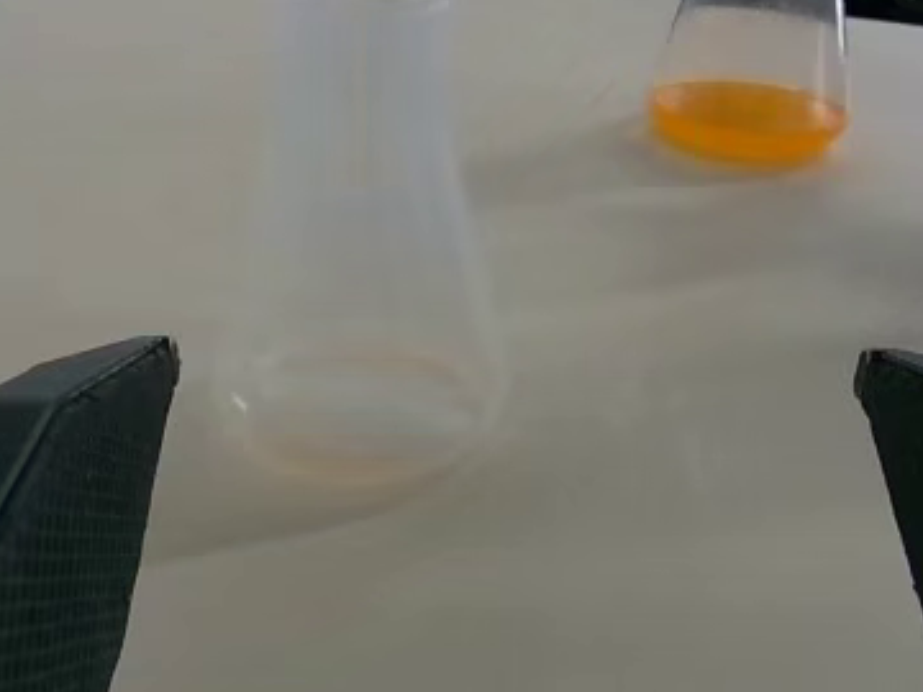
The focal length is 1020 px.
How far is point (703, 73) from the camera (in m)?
0.43
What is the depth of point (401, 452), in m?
0.26
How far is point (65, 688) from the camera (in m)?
0.07
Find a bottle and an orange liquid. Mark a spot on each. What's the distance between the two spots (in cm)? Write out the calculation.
Bottle: pixel (752, 67), depth ≈ 41.7 cm
Orange liquid: pixel (719, 119), depth ≈ 43.2 cm
Gap across the image ≈ 2.1 cm
Depth gap = 43.2 - 41.7 = 1.5 cm
Total distance = sqrt(gap across the image^2 + depth gap^2) = sqrt(2.1^2 + 1.5^2) = 2.6 cm
